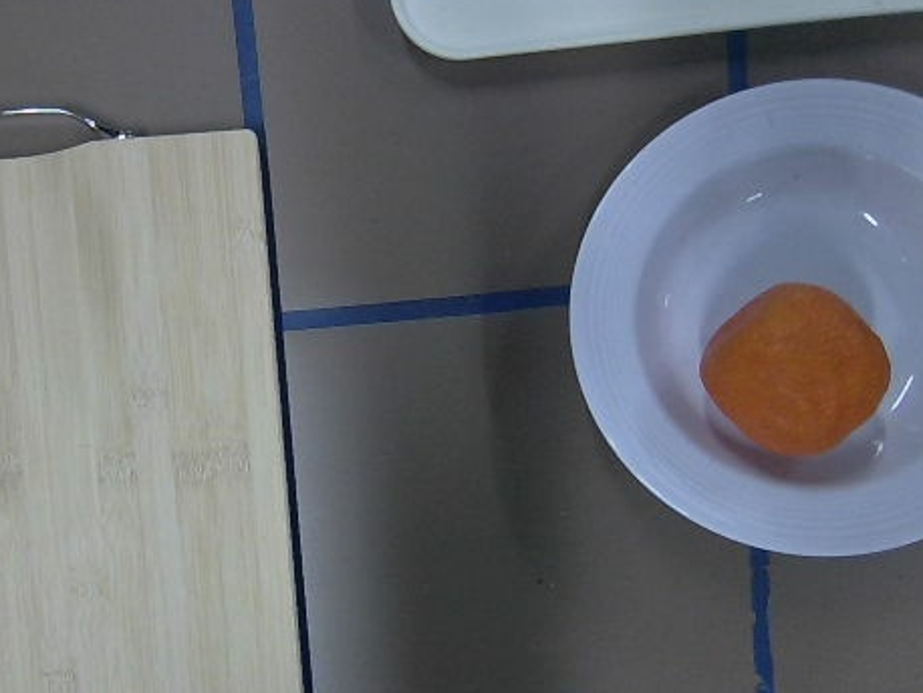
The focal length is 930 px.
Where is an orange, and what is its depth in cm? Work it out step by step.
Pixel: (793, 365)
Endpoints: (737, 310), (855, 428)
Size in the image = sqrt((855 - 737)^2 + (428 - 310)^2) = 167 px
Actual size ≈ 7.5 cm
Distance = focal length * actual size / size in the image = 930 * 7.5 / 167 = 41.8 cm
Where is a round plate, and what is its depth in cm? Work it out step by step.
Pixel: (833, 184)
Endpoints: (774, 85), (774, 548)
Size in the image = 548 - 85 = 463 px
Actual size ≈ 22.0 cm
Distance = focal length * actual size / size in the image = 930 * 22.0 / 463 = 44.2 cm
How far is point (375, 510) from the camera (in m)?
0.48
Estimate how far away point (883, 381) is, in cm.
43.5
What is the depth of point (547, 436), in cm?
47.8
